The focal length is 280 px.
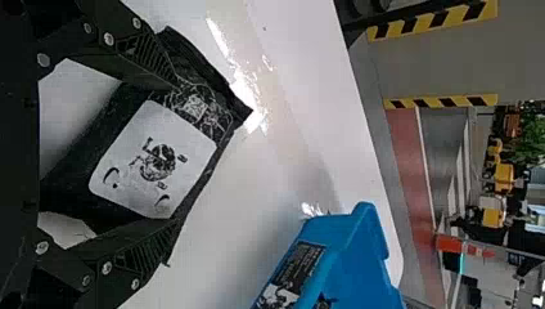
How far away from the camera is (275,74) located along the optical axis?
11.32 inches

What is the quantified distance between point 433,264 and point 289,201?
516.5cm

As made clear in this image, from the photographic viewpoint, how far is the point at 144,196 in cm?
16.9

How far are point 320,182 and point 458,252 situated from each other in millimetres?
5247

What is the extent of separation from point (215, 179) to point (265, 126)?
77mm

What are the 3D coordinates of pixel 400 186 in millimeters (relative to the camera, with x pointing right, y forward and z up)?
(1381, 3004, -353)

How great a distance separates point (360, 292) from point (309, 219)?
0.597 ft

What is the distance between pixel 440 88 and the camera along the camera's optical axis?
2.108 meters

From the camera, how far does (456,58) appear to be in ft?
6.313

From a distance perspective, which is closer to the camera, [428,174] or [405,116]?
[405,116]

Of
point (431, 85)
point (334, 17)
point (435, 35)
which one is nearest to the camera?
point (334, 17)

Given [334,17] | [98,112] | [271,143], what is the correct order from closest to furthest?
[98,112] < [271,143] < [334,17]

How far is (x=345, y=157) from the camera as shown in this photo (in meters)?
0.410

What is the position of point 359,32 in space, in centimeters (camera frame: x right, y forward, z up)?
(64.5, 206.8, 90.1)

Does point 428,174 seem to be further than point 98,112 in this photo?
Yes

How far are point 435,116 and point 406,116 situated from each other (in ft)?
4.104

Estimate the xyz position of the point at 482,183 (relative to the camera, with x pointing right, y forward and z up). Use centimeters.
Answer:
(543.7, 714.2, -77.9)

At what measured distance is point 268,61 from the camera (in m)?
0.279

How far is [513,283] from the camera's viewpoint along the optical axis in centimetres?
481.5

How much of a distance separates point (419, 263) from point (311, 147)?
4.262 metres

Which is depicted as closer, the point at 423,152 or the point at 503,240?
the point at 423,152

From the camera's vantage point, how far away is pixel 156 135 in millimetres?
170

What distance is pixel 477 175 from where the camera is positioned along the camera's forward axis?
722.0 cm
